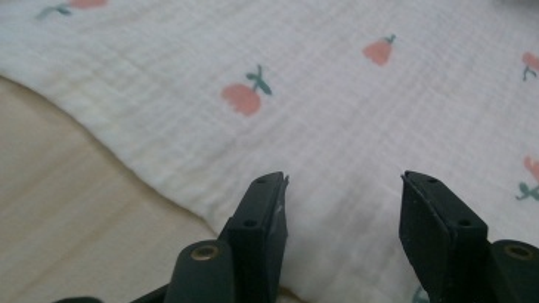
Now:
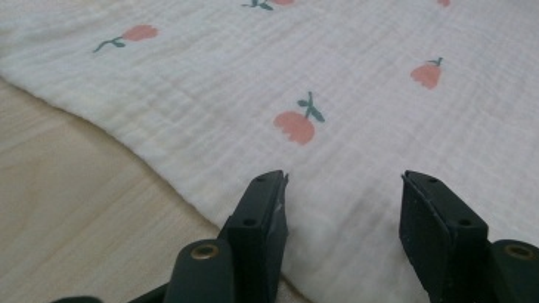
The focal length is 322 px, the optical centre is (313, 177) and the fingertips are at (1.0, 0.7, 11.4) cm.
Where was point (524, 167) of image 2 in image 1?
[464, 142]
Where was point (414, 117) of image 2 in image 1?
[360, 92]
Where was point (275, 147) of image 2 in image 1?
[220, 117]
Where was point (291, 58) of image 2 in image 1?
[244, 32]
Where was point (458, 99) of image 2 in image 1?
[406, 76]
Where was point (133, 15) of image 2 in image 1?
out of view
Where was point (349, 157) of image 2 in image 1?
[292, 129]
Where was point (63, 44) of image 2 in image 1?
[4, 10]
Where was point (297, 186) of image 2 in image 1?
[240, 155]
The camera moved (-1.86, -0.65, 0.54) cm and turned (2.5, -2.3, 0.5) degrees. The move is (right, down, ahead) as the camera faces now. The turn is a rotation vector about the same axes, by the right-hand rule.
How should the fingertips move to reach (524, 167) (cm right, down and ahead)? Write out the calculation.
In image 1: (464, 142)
Lens distortion: small
Corrected for the turn = (464, 142) rotated by (-2.5, 2.3, -0.5) degrees = (479, 154)
Disparity in x = 479 − 524 = -45 px
Pixels from centre = 479 − 313 = 166 px
Depth = (focal length × move right − pixels from centre × move ahead) ÷ disparity = (322 × (-1.86) − 166 × 0.54) ÷ (-45) = (-598.92 − 89.64) ÷ (-45) = -688.56 ÷ (-45) = 15.3 cm
Right of the camera ≈ 10.2 cm
Down from the camera ≈ -0.5 cm
Offset = (right, down, depth) − fingertips = (10.2, -0.5, 15.3) − (1.0, 0.7, 11.4) = (9.2, -1.2, 3.9) cm
Would the fingertips close on that exact spot? no
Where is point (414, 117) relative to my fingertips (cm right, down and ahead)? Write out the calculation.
In image 1: (360, 92)
Lens distortion: small
Corrected for the turn = (360, 92) rotated by (-2.5, 2.3, -0.5) degrees = (372, 106)
Disparity in x = 372 − 414 = -42 px
Pixels from centre = 372 − 313 = 59 px
Depth = (focal length × move right − pixels from centre × move ahead) ÷ disparity = (322 × (-1.86) − 59 × 0.54) ÷ (-42) = (-598.92 − 31.86) ÷ (-42) = -630.78 ÷ (-42) = 15.0 cm
Right of the camera = (x − centre x) × depth ÷ focal length = (414 − 313) × 15.0 ÷ 322 = 4.7 cm
Down from the camera = (y − centre y) × depth ÷ focal length = (117 − 177) × 15.0 ÷ 322 = -2.8 cm
Offset = (right, down, depth) − fingertips = (4.7, -2.8, 15.0) − (1.0, 0.7, 11.4) = (3.7, -3.5, 3.6) cm
Would the fingertips close on that exact spot? no
